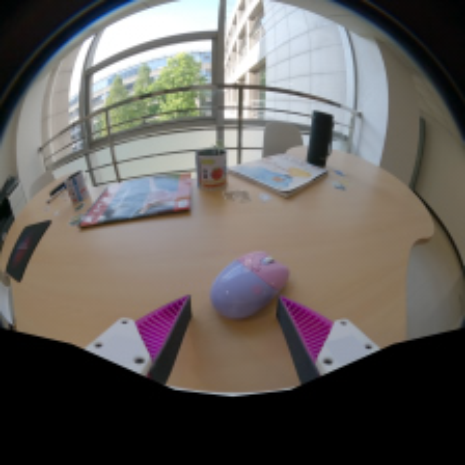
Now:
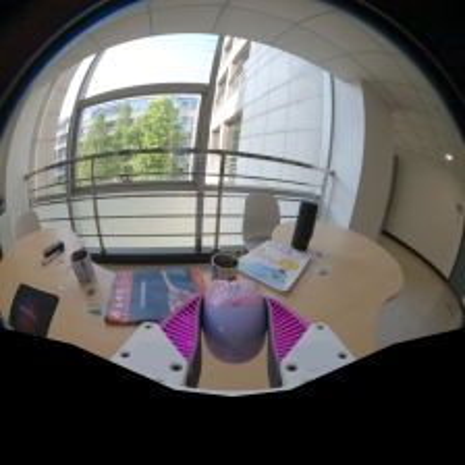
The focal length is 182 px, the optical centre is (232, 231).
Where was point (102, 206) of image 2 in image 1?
[120, 151]
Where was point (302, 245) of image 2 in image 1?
[318, 160]
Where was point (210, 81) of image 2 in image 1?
[219, 28]
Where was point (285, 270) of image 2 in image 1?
[292, 176]
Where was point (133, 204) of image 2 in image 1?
[151, 144]
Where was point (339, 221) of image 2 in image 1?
[368, 163]
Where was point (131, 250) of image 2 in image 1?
hidden
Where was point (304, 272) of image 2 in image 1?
[317, 183]
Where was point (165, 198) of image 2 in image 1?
[183, 134]
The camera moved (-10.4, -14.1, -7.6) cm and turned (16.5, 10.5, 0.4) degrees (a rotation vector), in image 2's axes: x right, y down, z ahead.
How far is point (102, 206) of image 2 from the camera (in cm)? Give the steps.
Same point in image 1: (120, 151)
Lens distortion: too large to triangulate
Depth ≈ 149.1 cm
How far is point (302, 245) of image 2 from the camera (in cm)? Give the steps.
Same point in image 1: (318, 160)
Lens distortion: too large to triangulate
Depth ≈ 74.1 cm
